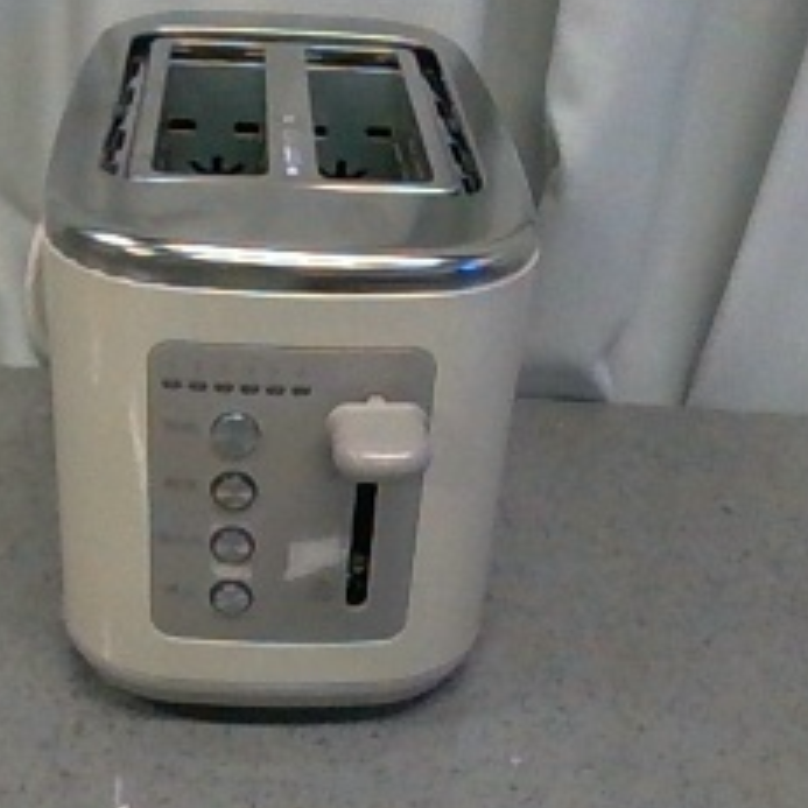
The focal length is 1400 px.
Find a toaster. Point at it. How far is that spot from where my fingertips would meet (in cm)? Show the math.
Where the fingertips would meet: at (462, 756), depth ≈ 10.2 cm
Toaster: at (288, 246), depth ≈ 39.3 cm
Forward = object depth - fingertip depth = 39.3 - 10.2 = 29.1 cm
Right of the fingertips ≈ -1.9 cm
Down from the fingertips ≈ -9.1 cm
Distance = √(forward² + right² + down²) = √(29.1² + (-1.9)² + (-9.1)²) = 30.5 cm
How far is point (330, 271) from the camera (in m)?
0.39
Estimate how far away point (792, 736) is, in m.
0.51
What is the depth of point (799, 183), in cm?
63.0
